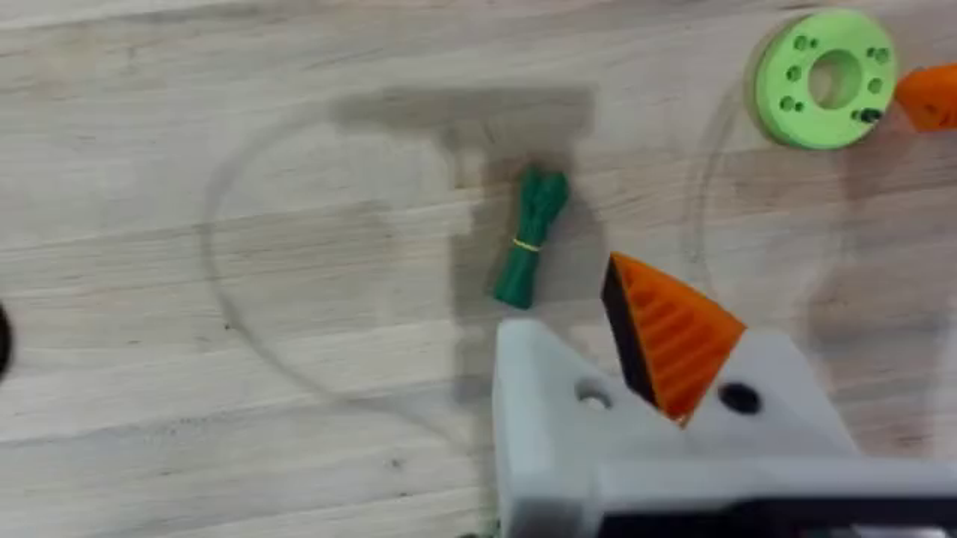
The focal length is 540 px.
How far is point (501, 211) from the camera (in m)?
0.395
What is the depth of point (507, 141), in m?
0.391
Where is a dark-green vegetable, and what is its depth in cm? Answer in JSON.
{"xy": [527, 256], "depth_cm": 38.5}
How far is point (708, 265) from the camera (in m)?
0.404
